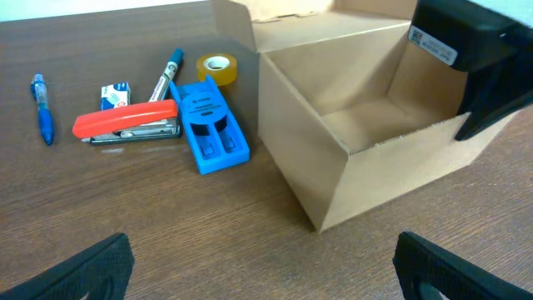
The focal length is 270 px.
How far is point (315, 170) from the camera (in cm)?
21.1
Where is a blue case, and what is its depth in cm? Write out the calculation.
Location: (217, 142)
Edge pixels: (184, 130), (231, 113)
Size in the image = sqrt((231 - 184)**2 + (130 - 113)**2) = 50 px
True size ~ 5.3 cm
Depth = focal length * true size / size in the image = 270 * 5.3 / 50 = 28.6 cm
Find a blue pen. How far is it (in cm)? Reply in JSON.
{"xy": [37, 87], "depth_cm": 32.6}
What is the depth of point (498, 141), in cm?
33.3
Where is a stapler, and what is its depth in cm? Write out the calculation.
Location: (139, 122)
Edge pixels: (72, 129), (177, 118)
Size in the image = sqrt((177 - 72)**2 + (129 - 118)**2) = 106 px
True size ~ 10.2 cm
Depth = focal length * true size / size in the image = 270 * 10.2 / 106 = 26.0 cm
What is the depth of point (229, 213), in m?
0.246
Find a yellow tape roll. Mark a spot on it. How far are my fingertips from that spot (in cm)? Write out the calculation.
Where the fingertips would meet: pixel (264, 246), depth ~ 9.5 cm
Yellow tape roll: pixel (217, 65), depth ~ 37.1 cm
Ahead = object depth - fingertip depth = 37.1 - 9.5 = 27.6 cm
Right of the fingertips ~ -6.7 cm
Down from the fingertips ~ -15.1 cm
Straight-line distance = sqrt(ahead**2 + right**2 + down**2) = sqrt(27.6**2 + (-6.7)**2 + (-15.1)**2) = 32.2 cm
